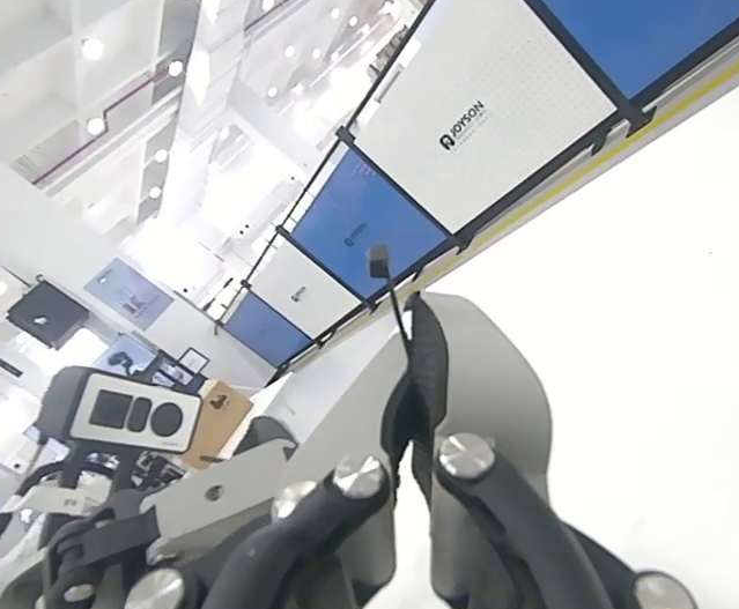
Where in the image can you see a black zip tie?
[396, 299]

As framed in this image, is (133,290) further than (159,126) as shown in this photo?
No

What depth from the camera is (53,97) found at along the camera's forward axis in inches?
270.73

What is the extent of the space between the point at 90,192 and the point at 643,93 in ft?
21.99

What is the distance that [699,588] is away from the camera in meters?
0.17

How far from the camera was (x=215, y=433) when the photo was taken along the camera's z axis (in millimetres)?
1768

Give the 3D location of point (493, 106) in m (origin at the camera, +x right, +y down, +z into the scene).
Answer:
(0.662, -0.989, 2.625)

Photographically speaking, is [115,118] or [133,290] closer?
[133,290]

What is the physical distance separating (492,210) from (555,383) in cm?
289.0

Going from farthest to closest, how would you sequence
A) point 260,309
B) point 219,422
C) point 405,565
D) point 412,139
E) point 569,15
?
point 260,309 > point 412,139 > point 569,15 > point 219,422 > point 405,565

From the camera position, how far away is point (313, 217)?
3812 millimetres

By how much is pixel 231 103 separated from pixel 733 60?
21.409ft

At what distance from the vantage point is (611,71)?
224.1cm

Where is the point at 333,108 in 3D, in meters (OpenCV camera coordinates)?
(-0.372, -2.717, 7.509)

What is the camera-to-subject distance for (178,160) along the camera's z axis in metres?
7.29

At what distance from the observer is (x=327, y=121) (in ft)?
24.54

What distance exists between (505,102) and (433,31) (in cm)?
47.4

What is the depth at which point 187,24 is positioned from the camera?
7301mm
